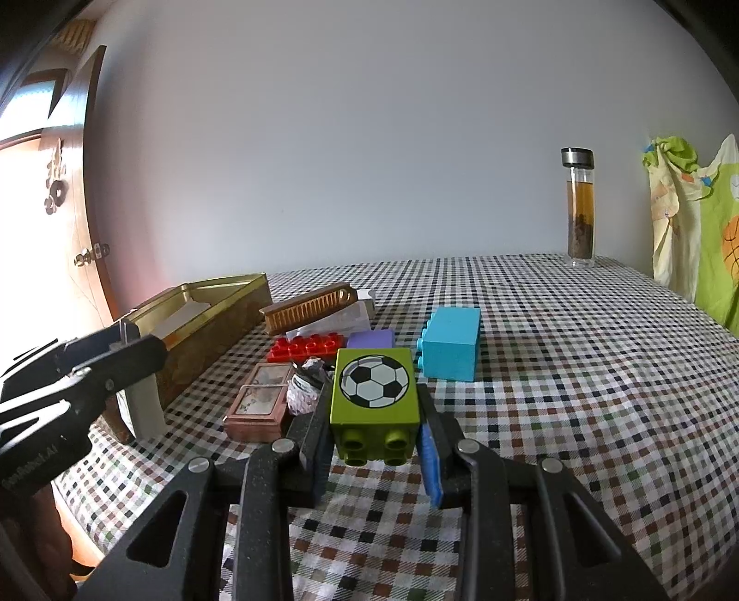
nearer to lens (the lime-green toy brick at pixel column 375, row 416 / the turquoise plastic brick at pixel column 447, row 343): lime-green toy brick
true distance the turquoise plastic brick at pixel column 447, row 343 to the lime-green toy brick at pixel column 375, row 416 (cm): 10.5
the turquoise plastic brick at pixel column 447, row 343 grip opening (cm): 4.1
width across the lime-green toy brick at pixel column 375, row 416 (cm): 3.1
